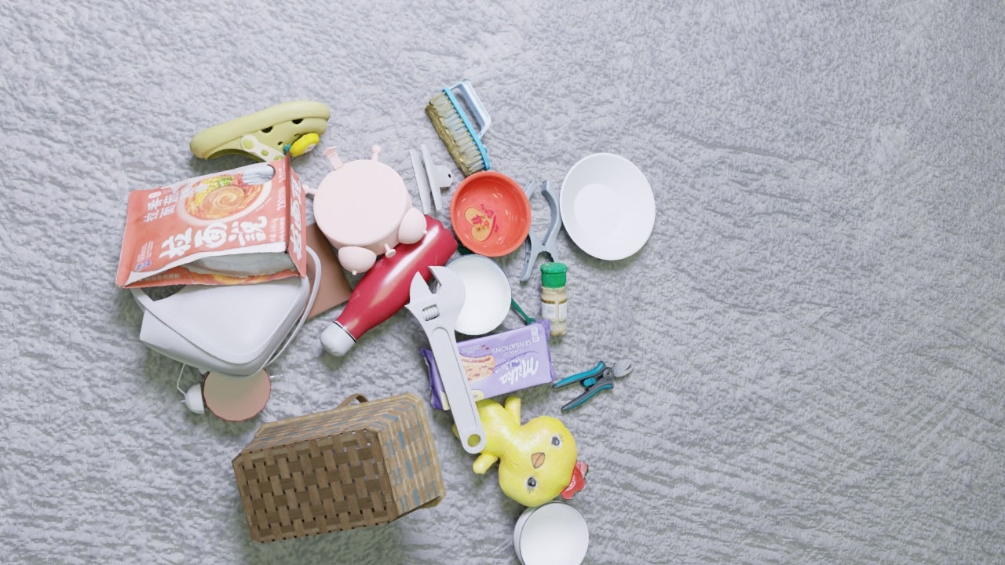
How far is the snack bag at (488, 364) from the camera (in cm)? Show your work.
Edges: (429, 380), (549, 352)
True size across the view ≈ 18.4 cm
Size in pixels = sqrt((549 - 429)^2 + (380 - 352)^2) = 123 px
Focal length ≈ 720 px
Distance from the camera = focal length * true size / size in pixels = 720 * 18.4 / 123 = 107.7 cm
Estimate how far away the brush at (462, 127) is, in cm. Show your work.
Edges: (443, 88), (489, 169)
True size across the view ≈ 14.1 cm
Size in pixels = sqrt((489 - 443)^2 + (169 - 88)^2) = 93 px
Distance from the camera = focal length * true size / size in pixels = 720 * 14.1 / 93 = 109.2 cm
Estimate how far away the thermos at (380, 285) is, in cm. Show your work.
Edges: (444, 226), (325, 350)
True size across the view ≈ 24.3 cm
Size in pixels = sqrt((444 - 325)^2 + (350 - 226)^2) = 172 px
Distance from the camera = focal length * true size / size in pixels = 720 * 24.3 / 172 = 101.7 cm
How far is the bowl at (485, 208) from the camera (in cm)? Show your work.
Edges: (489, 170), (489, 257)
True size across the view ≈ 13.3 cm
Size in pixels = 257 - 170 = 87 px
Distance from the camera = focal length * true size / size in pixels = 720 * 13.3 / 87 = 110.1 cm
